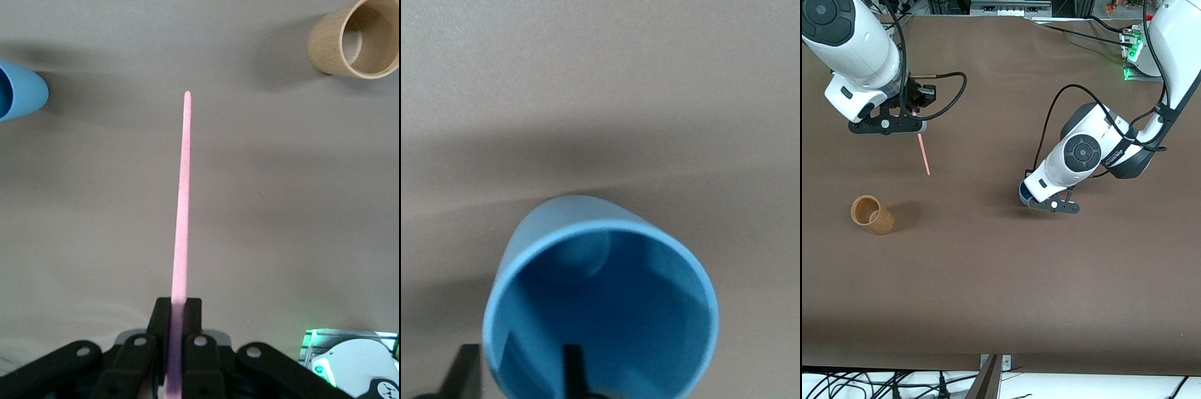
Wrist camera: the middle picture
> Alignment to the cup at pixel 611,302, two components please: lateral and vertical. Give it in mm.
right 41 millimetres / up 13 millimetres
